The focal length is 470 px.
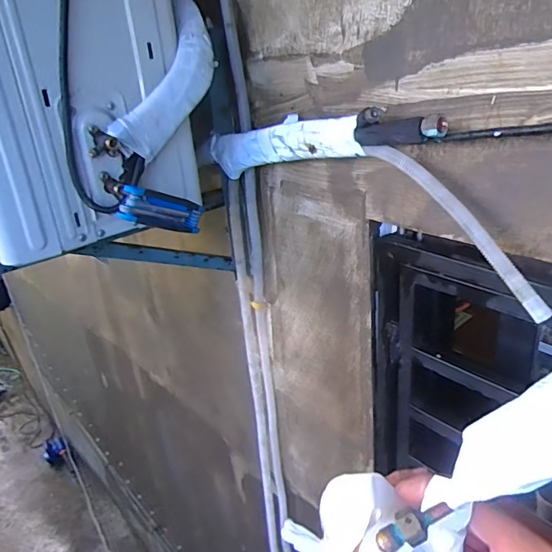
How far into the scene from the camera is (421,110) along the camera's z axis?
0.55 meters

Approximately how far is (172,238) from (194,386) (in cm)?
57.4

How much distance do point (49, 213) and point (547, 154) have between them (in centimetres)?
57.0

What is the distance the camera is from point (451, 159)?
1.780 feet

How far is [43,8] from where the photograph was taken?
20.54 inches

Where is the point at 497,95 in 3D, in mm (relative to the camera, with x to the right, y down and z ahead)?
(232, -189, 480)

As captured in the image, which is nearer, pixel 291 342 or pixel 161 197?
pixel 161 197

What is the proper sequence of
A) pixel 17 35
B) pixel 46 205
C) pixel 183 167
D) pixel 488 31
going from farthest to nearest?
1. pixel 183 167
2. pixel 46 205
3. pixel 17 35
4. pixel 488 31

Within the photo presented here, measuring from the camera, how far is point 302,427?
3.335ft

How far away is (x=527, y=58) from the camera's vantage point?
447 millimetres

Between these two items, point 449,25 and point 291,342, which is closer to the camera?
point 449,25

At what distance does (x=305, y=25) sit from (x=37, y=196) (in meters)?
0.42

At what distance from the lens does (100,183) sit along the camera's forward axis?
1.966 ft

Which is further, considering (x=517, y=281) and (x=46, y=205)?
(x=46, y=205)

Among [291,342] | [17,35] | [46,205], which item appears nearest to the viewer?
[17,35]

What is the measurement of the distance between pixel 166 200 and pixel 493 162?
14.93 inches

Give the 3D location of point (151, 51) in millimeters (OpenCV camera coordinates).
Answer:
(-164, -297, 603)

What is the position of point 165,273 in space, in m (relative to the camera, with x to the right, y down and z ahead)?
(-0.302, -0.009, 1.288)

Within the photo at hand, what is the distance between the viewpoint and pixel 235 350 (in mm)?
1234

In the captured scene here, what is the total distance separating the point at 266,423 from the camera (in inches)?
42.27

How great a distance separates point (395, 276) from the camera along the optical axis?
2.233 ft

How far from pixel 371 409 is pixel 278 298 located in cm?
26.1

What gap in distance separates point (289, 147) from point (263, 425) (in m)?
0.66
